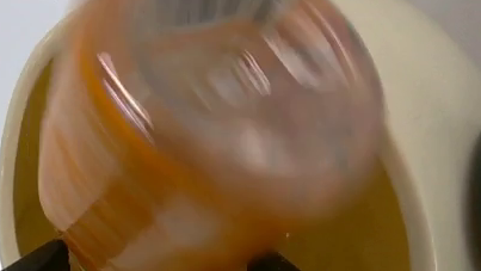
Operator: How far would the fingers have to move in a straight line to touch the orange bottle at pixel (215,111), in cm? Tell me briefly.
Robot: Around 6.5cm to the orange bottle at pixel (215,111).
